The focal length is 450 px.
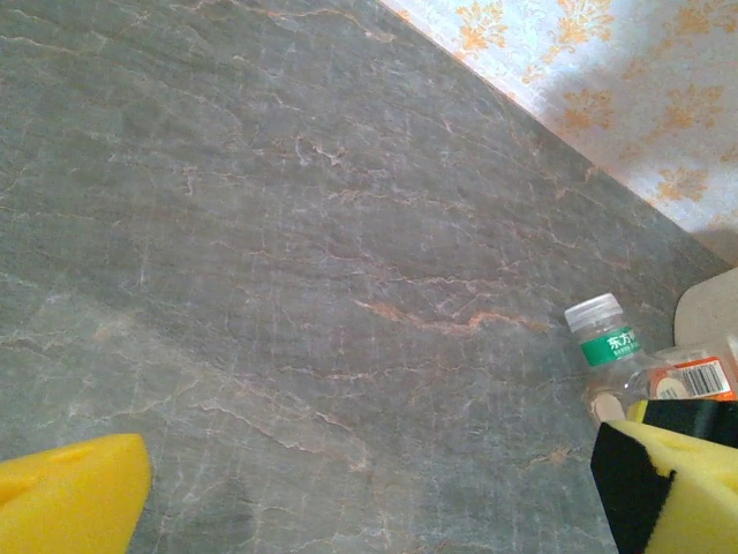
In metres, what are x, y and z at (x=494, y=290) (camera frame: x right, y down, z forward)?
(0.105, 0.010, 0.365)

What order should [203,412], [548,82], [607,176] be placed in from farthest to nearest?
[607,176] > [548,82] > [203,412]

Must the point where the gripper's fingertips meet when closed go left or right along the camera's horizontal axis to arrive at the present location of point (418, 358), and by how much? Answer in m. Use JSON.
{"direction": "right", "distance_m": 0.036}

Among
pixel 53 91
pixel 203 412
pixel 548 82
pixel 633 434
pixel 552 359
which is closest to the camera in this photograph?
pixel 633 434

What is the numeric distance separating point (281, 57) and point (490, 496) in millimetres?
362

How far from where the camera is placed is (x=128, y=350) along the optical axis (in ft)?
0.772

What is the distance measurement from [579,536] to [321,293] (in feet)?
0.797

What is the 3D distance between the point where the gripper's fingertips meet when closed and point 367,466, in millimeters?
187

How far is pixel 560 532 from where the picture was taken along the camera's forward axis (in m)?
0.303

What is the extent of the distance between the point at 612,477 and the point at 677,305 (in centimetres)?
47.7

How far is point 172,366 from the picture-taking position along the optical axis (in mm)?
241

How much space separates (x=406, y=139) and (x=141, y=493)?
1.153ft

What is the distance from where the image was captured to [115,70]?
11.67 inches

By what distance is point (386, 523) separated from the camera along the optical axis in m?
0.257

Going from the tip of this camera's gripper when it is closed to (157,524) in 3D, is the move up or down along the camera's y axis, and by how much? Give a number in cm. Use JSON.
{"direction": "down", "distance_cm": 8.1}

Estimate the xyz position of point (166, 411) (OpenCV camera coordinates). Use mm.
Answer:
(-101, 69, 232)

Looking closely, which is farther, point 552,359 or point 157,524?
point 552,359

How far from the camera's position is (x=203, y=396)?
243 mm

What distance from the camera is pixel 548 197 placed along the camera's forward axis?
448mm

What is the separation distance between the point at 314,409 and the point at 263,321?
0.197ft

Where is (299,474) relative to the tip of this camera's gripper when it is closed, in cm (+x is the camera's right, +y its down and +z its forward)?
(-3.6, 7.3, 15.4)

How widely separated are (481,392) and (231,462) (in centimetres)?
17.5

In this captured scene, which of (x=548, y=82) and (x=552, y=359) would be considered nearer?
(x=552, y=359)

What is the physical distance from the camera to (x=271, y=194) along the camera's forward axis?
1.019ft

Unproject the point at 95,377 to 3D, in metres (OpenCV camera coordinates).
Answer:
(-0.134, 0.050, 0.224)

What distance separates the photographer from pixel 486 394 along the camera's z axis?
0.322 metres

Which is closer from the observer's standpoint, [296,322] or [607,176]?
[296,322]
